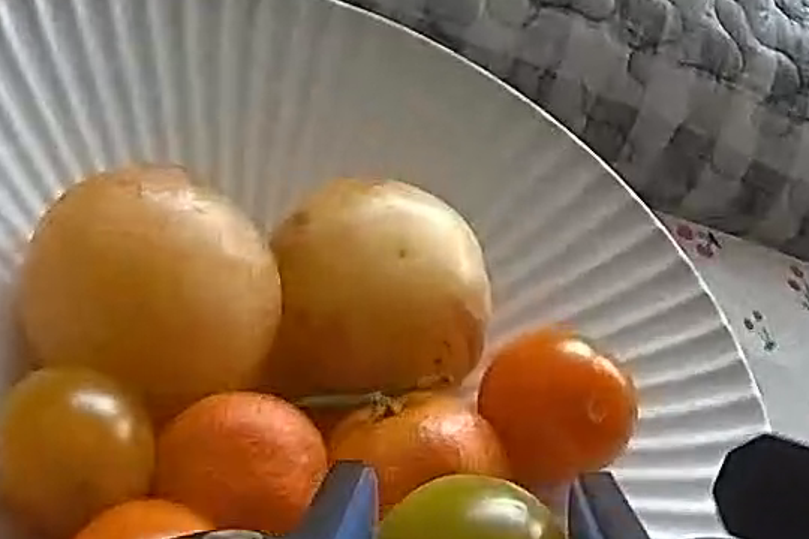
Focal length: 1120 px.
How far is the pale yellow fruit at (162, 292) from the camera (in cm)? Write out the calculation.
Real size ≈ 4.9 cm
Endpoints: (34, 232), (271, 344)
Size in pixels = √((271 - 34)² + (344 - 232)²) = 262 px
Depth = focal length · real size / size in pixels = 1120 · 4.9 / 262 = 20.9 cm
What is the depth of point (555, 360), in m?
0.219
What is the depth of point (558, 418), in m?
0.216
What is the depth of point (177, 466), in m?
0.181
